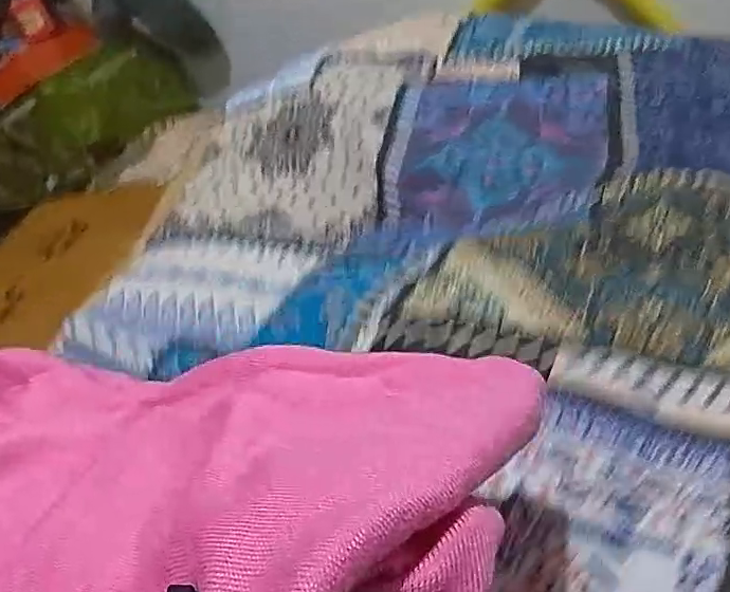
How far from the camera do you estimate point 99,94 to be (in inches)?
56.32

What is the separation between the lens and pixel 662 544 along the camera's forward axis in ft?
0.598

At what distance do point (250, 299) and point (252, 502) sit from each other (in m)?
0.412

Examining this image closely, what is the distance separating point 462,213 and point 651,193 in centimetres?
15.3

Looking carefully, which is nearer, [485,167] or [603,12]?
[485,167]

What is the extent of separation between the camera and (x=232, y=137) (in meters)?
0.677

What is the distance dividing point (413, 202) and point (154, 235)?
0.845ft

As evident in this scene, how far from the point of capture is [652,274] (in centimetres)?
28.2

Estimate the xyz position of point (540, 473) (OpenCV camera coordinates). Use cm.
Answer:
(6.1, 5.7, 21.1)

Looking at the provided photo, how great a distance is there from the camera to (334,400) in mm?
155

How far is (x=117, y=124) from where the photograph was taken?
146.5 cm

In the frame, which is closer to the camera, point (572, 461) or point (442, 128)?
point (572, 461)

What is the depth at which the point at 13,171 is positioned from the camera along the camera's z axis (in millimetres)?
1513

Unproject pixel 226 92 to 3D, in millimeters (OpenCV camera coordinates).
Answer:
(-350, -572, 1721)

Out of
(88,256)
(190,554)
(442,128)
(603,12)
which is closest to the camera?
(190,554)

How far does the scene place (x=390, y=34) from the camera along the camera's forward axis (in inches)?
27.89

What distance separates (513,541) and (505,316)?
113 millimetres

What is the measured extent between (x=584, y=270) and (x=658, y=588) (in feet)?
0.526

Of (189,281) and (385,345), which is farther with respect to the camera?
(189,281)

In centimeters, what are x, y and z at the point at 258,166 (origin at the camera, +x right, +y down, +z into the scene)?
(-9.9, -12.9, 63.0)

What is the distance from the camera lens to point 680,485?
0.651ft

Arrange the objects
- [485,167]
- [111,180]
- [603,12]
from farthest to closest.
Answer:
[603,12] → [111,180] → [485,167]

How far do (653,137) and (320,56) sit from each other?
38.0 cm
